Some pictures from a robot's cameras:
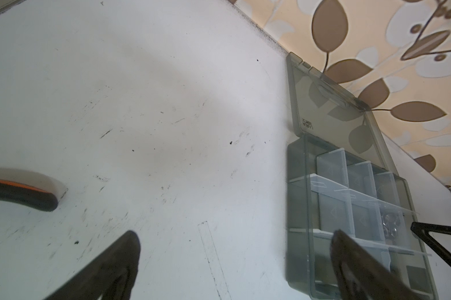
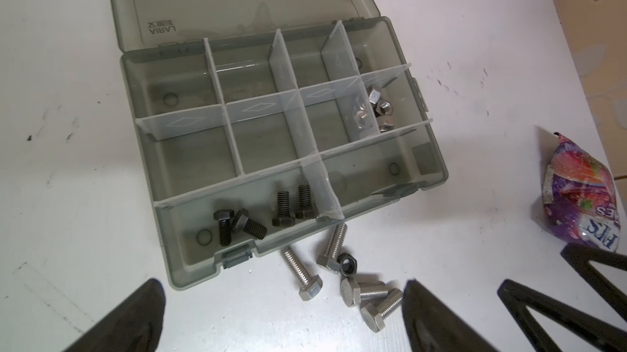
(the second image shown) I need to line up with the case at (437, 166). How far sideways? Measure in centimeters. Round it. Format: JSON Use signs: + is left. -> {"left_cm": -18}
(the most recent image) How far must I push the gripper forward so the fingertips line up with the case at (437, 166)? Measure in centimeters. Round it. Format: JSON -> {"result_cm": 18}
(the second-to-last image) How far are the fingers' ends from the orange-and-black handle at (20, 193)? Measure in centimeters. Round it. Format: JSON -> {"result_cm": 18}
